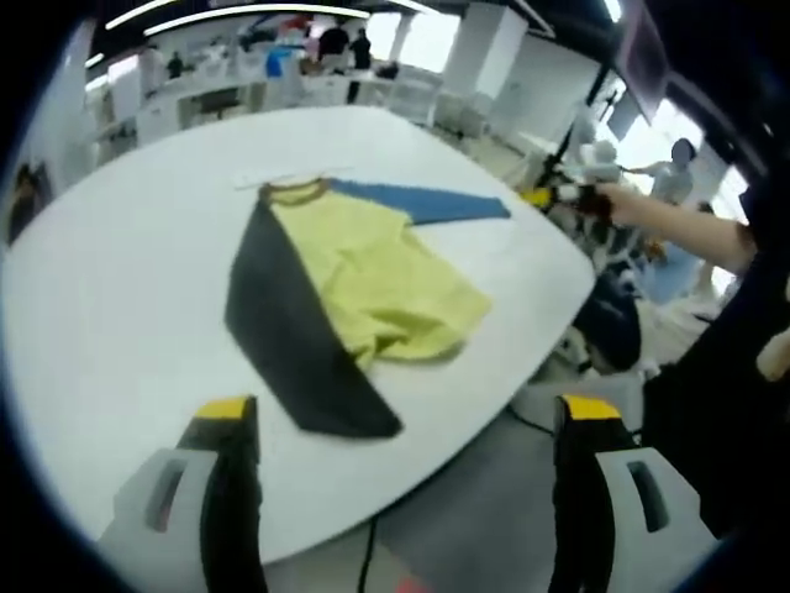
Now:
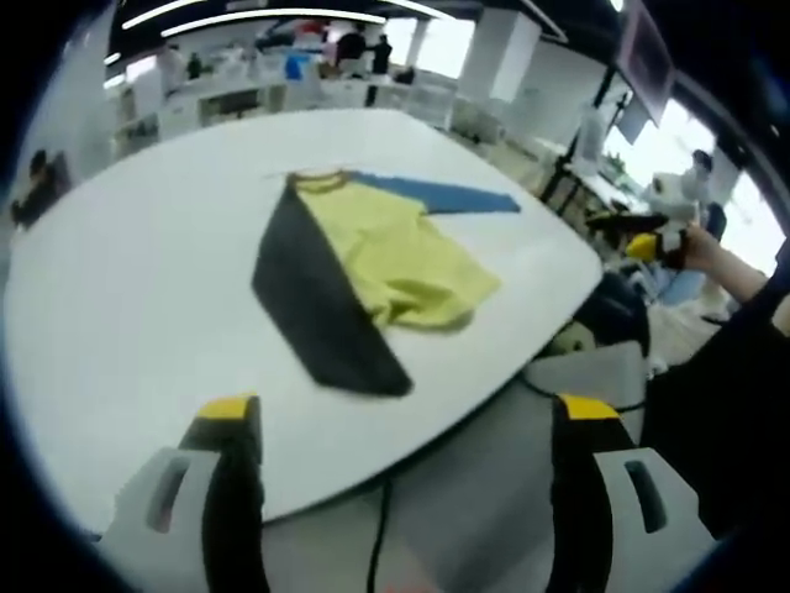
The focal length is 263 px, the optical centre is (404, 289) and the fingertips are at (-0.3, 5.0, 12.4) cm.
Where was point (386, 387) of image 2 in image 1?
[373, 429]
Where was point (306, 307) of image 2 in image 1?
[283, 345]
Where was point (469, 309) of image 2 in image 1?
[459, 339]
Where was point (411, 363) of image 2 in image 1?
[399, 401]
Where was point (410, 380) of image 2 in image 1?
[398, 419]
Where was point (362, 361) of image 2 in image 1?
[345, 403]
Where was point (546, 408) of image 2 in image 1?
[538, 441]
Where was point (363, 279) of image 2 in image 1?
[344, 310]
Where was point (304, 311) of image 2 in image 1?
[280, 349]
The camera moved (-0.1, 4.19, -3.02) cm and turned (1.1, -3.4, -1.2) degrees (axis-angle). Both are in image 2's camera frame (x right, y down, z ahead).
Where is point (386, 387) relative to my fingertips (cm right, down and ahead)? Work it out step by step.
Match in image 1: (373, 429)
Lens distortion: too large to triangulate
Estimated depth ≈ 26.2 cm
Right of the camera ≈ -1.9 cm
Down from the camera ≈ 10.3 cm
Offset = (right, down, depth) - fingertips = (-1.9, 10.3, 26.2) - (-0.3, 5.0, 12.4) = (-1.6, 5.3, 13.8) cm
Would the fingertips close on that exact spot? no
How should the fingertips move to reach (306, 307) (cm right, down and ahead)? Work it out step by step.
Match in image 1: (283, 345)
Lens distortion: too large to triangulate
Estimated depth ≈ 29.0 cm
Right of the camera ≈ -11.4 cm
Down from the camera ≈ 2.1 cm
Offset = (right, down, depth) - fingertips = (-11.4, 2.1, 29.0) - (-0.3, 5.0, 12.4) = (-11.1, -2.9, 16.6) cm
Would the fingertips close on that exact spot? no
